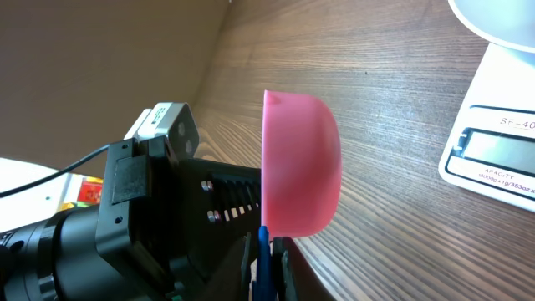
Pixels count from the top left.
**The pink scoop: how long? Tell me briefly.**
Approximately 0.066 m.

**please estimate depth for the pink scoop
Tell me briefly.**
0.113 m or so.

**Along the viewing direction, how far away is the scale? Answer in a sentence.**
I'd say 0.192 m.

